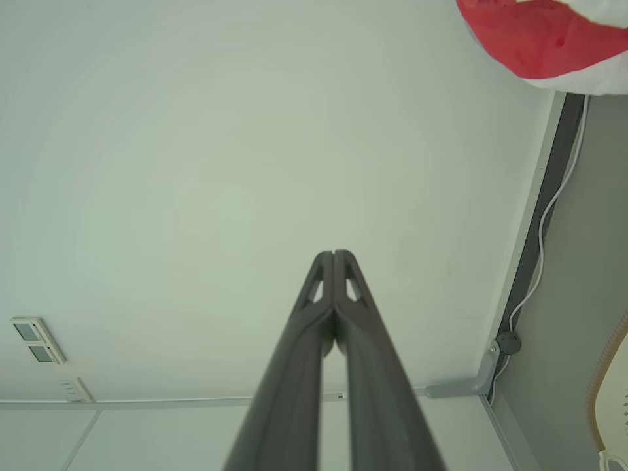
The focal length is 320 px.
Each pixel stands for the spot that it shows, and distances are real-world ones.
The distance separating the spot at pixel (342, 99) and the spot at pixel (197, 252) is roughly 39.7 cm.
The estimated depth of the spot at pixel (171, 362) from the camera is 80.4 cm.
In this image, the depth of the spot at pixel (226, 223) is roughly 62.3 cm.
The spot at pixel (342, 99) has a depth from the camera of 51.8 cm.
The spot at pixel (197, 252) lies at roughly 65.3 cm from the camera.
